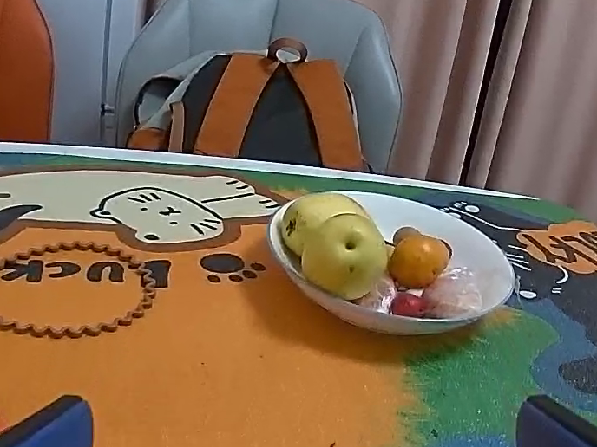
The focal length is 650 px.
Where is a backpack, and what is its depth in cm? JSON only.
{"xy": [282, 106], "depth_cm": 99.0}
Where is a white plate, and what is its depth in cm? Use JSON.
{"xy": [393, 211], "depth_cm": 61.1}
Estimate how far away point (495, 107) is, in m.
1.861
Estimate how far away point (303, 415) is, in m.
0.398
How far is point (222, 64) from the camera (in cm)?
101.4
